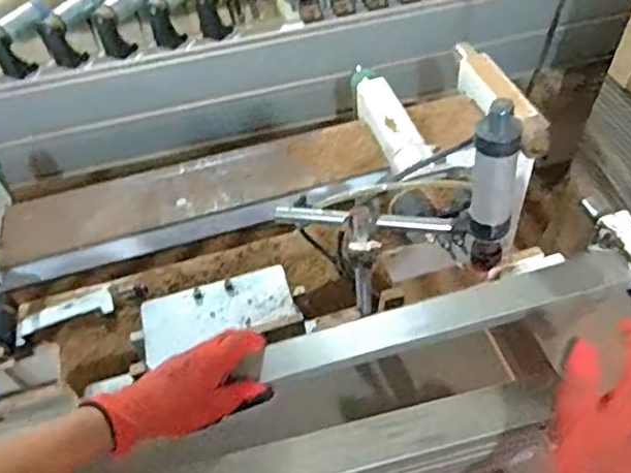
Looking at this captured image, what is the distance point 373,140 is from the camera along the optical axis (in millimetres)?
1062

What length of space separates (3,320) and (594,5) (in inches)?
62.58

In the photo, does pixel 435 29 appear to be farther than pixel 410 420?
Yes

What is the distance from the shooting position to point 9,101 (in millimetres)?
1336

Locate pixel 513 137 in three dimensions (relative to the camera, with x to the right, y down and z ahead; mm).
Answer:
(204, -102, 605)

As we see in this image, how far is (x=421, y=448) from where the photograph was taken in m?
0.544

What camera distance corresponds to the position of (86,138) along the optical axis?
4.828ft

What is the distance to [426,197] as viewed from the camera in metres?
0.896

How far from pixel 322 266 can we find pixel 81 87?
705 millimetres

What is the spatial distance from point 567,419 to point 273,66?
119.4cm

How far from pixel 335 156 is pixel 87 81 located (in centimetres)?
66.3

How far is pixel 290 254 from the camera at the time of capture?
120.8 cm

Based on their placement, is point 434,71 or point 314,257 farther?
point 434,71

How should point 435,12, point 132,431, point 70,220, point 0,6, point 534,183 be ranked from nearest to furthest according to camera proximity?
point 132,431 → point 70,220 → point 0,6 → point 435,12 → point 534,183

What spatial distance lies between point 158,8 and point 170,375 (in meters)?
0.969

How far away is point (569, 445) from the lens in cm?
44.7

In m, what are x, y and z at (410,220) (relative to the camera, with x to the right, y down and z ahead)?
(0.119, -0.020, 0.738)

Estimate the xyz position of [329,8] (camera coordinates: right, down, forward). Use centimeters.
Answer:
(3.4, -53.3, 138.5)

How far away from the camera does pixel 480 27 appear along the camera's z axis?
58.00 inches

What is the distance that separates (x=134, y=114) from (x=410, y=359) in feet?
3.361

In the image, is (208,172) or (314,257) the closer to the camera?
(208,172)

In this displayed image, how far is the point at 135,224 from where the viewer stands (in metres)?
0.976

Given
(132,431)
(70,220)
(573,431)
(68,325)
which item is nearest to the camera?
(573,431)
